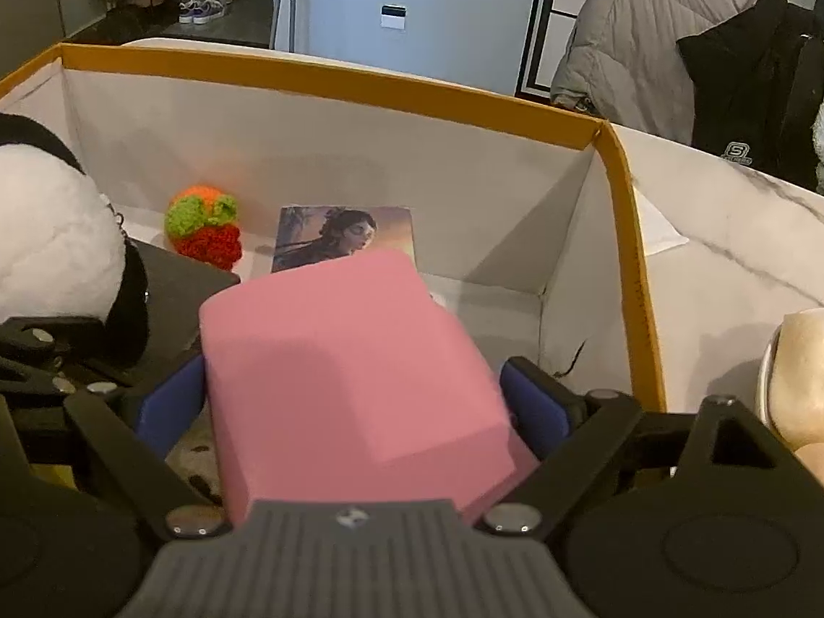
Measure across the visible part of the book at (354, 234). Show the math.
Actual span ≈ 5.6 cm
Edge pixels: (276, 239), (412, 231)
Span in the image = √((412 − 276)² + (239 − 231)²) = 136 px
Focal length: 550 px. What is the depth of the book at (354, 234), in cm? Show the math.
Distance from the camera = focal length × actual span ÷ span in the image = 550 × 5.6 ÷ 136 = 22.6 cm
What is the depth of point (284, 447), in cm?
10.5
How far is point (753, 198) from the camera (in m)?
0.387
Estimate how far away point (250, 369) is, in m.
0.119
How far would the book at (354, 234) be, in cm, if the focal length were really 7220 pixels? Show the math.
Distance from the camera = focal length × actual span ÷ span in the image = 7220 × 5.6 ÷ 136 = 297.3 cm
